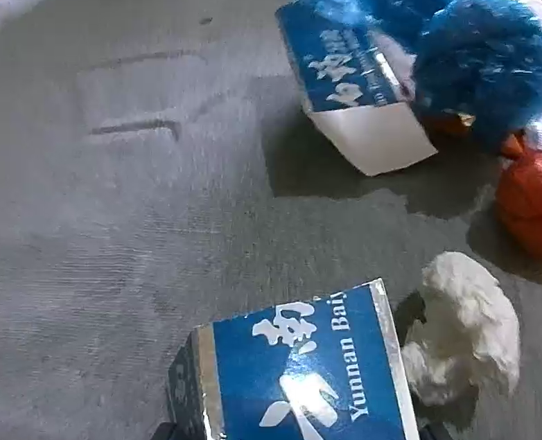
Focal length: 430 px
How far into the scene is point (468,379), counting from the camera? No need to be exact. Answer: 4 in
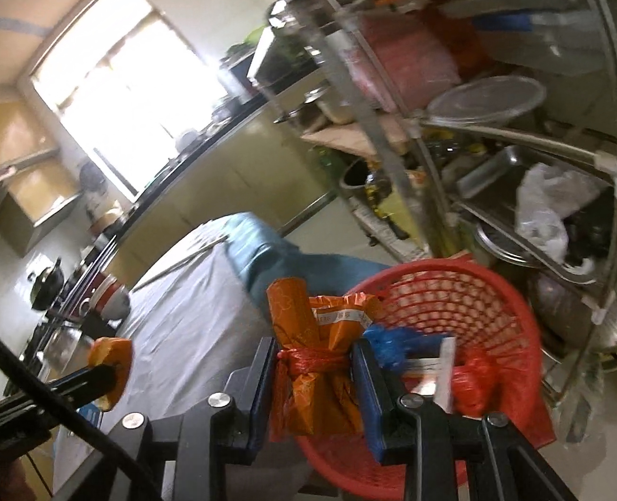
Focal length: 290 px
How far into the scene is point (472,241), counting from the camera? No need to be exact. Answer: 19 in
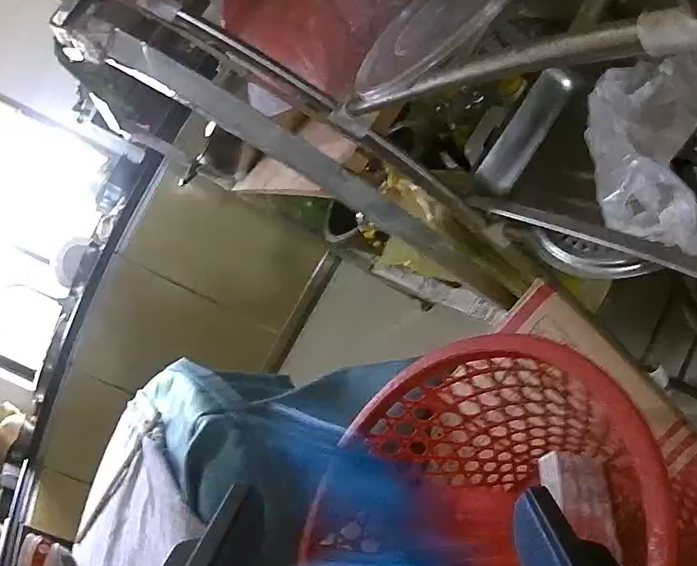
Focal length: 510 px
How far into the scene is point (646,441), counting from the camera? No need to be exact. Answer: 6 in
